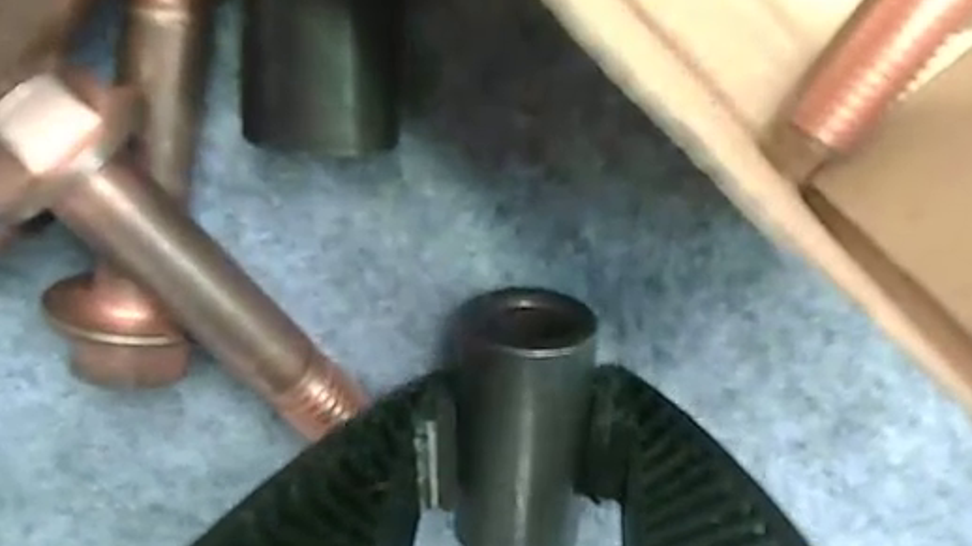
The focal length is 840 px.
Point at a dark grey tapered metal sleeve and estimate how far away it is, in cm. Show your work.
Position in the image: (526, 340)
Opposite edges: (458, 425), (586, 431)
Size in the image = √((586 − 458)² + (431 − 425)²) = 128 px
True size ≈ 1.6 cm
Distance = focal length × true size ÷ size in the image = 840 × 1.6 ÷ 128 = 10.5 cm
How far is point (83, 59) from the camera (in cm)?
10.4
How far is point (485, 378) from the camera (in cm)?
10.2
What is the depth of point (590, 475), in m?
0.11
